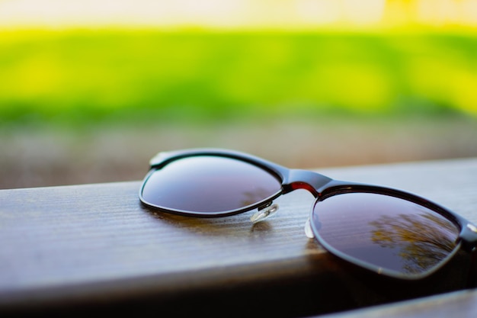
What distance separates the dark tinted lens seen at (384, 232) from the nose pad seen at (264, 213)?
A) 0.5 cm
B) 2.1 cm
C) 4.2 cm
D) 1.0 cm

C

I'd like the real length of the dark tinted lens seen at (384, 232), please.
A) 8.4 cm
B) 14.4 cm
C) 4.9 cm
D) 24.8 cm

C

